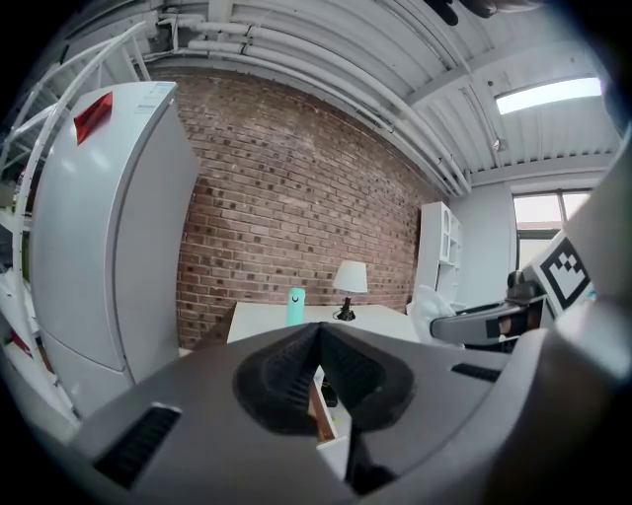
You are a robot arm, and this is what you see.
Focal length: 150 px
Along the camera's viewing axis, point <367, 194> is 1233 mm out.
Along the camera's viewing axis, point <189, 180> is 561 mm out.
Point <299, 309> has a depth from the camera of 525 mm.
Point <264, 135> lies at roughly 831 mm from the camera.
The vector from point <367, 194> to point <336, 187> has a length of 334 mm.
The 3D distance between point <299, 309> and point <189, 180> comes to 807 mm.
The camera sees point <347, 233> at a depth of 1144 mm.
